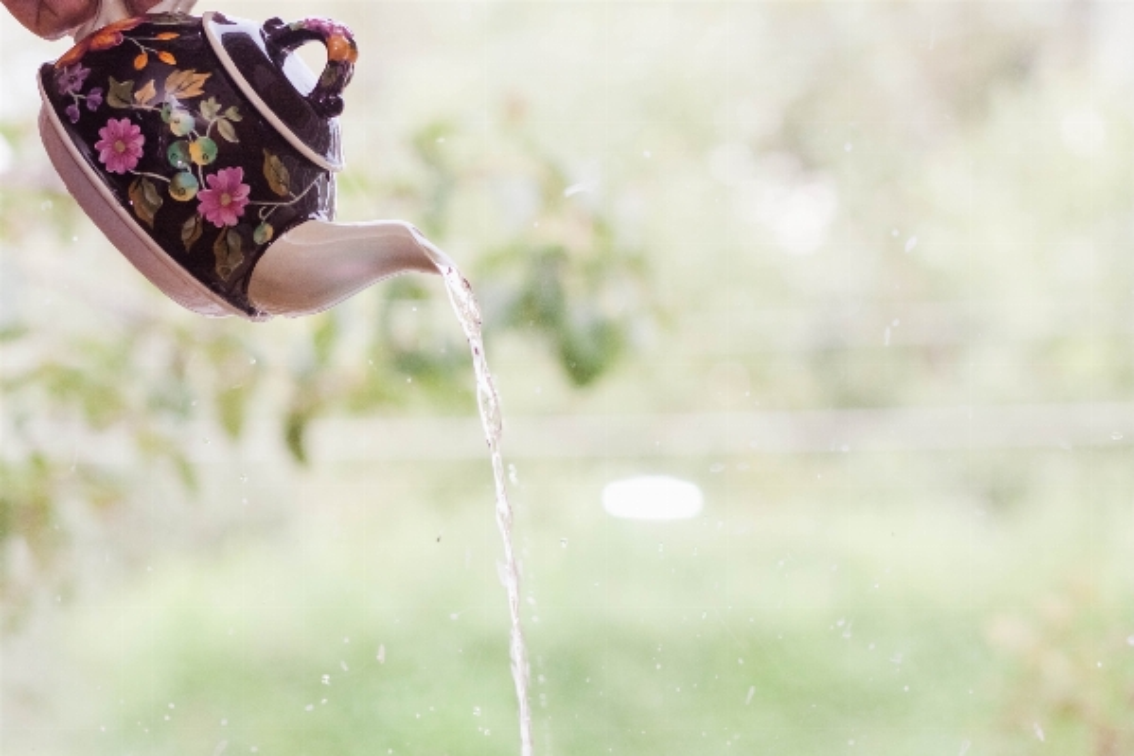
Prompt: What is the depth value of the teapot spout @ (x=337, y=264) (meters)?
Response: 0.806 m

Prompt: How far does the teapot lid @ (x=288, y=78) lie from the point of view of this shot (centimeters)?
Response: 81.3 cm

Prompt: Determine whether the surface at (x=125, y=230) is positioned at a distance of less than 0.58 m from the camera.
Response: No

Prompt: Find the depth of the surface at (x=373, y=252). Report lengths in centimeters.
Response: 80.8 cm

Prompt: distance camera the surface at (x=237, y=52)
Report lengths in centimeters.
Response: 80.6 cm

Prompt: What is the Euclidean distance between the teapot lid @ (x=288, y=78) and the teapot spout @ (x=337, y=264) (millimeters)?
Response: 81 mm

